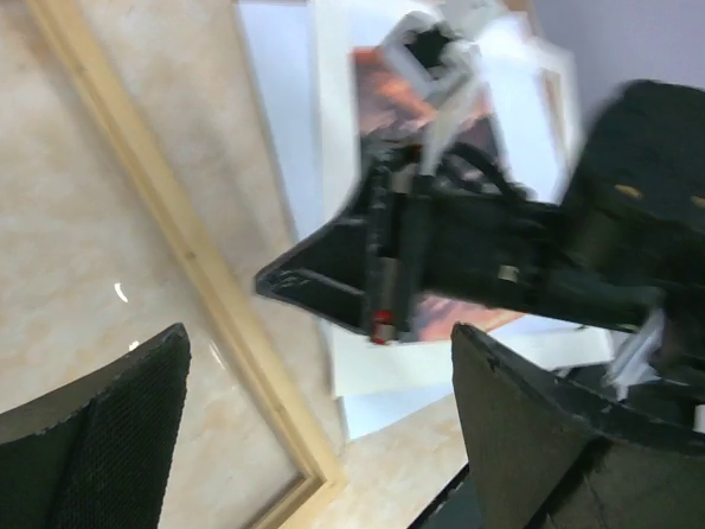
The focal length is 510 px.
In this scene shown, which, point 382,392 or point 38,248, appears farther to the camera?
point 382,392

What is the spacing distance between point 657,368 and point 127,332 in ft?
0.971

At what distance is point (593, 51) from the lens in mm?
664

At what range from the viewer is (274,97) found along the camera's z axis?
1.335 ft

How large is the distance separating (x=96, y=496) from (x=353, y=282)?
0.206 metres

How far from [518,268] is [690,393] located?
0.089 metres

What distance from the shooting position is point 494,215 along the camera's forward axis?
0.246m

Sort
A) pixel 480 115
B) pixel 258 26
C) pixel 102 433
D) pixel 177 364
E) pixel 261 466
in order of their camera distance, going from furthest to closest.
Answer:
pixel 480 115 → pixel 258 26 → pixel 261 466 → pixel 177 364 → pixel 102 433

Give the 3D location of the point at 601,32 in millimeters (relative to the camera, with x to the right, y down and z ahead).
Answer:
(305, -285, 647)

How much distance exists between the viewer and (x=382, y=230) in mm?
251

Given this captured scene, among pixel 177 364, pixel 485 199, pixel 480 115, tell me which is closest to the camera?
pixel 177 364

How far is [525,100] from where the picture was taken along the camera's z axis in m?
0.588

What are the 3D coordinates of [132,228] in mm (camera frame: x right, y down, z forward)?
(-148, -24, 334)

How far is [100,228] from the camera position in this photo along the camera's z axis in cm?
32.2

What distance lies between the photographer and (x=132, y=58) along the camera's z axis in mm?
347

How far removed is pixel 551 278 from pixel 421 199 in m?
0.069

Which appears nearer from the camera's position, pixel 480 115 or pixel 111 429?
pixel 111 429

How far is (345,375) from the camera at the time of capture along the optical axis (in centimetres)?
40.8

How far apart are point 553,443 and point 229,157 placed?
13.40 inches

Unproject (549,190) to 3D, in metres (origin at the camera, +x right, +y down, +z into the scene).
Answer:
(0.221, -0.084, 0.593)

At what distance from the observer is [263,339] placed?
37.6cm

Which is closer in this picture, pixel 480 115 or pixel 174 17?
pixel 174 17

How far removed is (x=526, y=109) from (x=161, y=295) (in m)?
0.453
